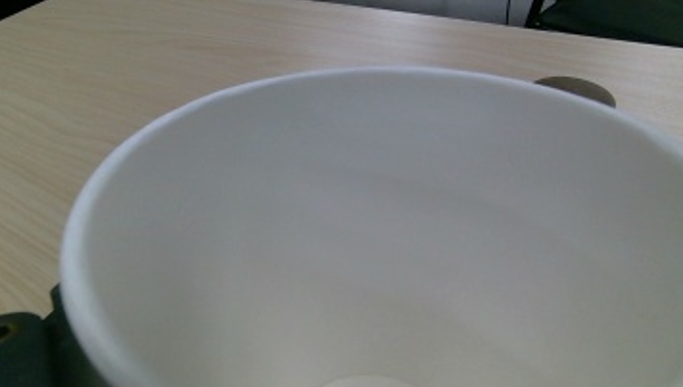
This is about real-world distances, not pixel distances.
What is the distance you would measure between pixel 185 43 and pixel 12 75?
5.85 inches

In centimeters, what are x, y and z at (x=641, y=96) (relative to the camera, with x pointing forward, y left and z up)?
(25.5, -18.2, 5.9)

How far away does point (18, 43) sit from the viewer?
395mm

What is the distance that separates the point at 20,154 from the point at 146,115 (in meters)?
0.084

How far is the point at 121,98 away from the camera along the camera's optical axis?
0.999ft

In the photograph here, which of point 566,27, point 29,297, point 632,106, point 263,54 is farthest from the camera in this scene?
point 566,27

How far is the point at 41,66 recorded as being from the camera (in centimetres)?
35.6

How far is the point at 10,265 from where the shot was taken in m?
0.203

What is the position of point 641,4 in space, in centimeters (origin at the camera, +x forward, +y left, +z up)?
(83.3, -59.1, 37.2)

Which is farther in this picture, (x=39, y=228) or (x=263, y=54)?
(x=263, y=54)

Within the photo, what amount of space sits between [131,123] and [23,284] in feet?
0.413

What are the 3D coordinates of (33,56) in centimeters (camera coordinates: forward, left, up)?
(37.1, 28.1, 12.5)

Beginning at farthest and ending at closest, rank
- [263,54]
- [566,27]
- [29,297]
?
[566,27], [263,54], [29,297]

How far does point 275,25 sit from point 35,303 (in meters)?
0.281

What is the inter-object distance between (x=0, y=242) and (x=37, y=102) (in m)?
0.147

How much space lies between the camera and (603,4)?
841 millimetres

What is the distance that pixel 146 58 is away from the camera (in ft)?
1.136

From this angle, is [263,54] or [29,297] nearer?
[29,297]

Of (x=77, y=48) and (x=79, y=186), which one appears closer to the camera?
(x=79, y=186)

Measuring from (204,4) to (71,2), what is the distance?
17.2 cm

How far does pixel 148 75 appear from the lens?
32.5 cm

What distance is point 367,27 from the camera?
349 mm

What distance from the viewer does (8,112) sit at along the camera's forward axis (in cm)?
30.6
